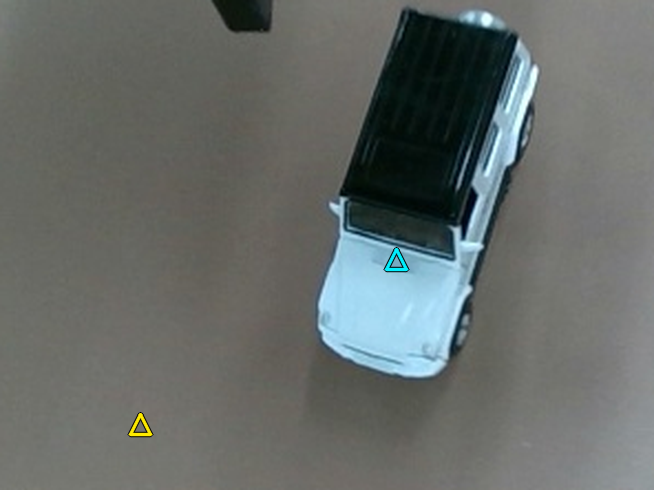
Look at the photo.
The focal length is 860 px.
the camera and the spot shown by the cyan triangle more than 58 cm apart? no
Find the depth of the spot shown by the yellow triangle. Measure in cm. 34.6 cm
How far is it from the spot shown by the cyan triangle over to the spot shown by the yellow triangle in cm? 12.5 cm
